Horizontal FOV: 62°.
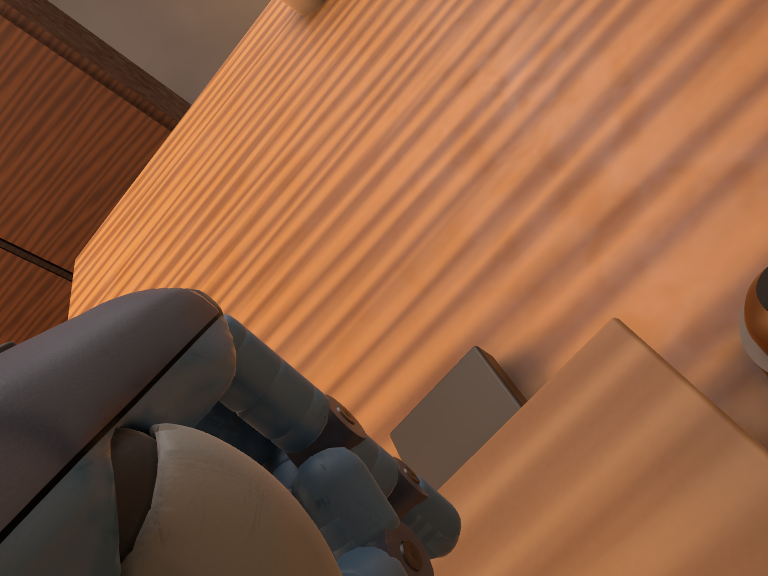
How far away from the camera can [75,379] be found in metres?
0.077

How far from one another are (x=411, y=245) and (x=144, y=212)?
1.864 feet

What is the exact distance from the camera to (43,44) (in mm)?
2208

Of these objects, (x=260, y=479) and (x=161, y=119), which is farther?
(x=161, y=119)

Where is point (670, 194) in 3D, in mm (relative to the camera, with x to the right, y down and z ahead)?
(123, -40, 272)

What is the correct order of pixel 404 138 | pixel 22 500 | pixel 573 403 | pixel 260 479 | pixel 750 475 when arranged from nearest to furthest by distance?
pixel 22 500 → pixel 260 479 → pixel 750 475 → pixel 573 403 → pixel 404 138

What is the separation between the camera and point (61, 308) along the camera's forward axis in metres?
2.725

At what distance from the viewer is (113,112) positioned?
2.393m

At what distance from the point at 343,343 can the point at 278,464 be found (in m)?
0.248

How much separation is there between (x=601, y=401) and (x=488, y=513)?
0.169 feet

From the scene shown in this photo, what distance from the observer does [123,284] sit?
75.7 cm

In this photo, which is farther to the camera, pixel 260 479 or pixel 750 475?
pixel 750 475

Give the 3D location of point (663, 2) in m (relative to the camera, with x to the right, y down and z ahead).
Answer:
(0.146, -0.149, 0.331)

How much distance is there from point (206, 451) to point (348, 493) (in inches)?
1.67

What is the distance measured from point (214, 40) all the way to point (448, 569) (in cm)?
325.9

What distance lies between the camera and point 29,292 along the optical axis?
2.643 m

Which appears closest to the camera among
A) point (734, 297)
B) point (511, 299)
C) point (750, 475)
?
point (750, 475)

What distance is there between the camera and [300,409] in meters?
0.127

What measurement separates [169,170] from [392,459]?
79.3 centimetres

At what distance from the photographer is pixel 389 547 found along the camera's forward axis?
112 mm

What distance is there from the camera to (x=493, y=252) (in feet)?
1.092

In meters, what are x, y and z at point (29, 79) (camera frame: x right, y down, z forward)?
(-1.253, -0.737, 2.247)

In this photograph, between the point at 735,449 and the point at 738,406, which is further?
the point at 738,406
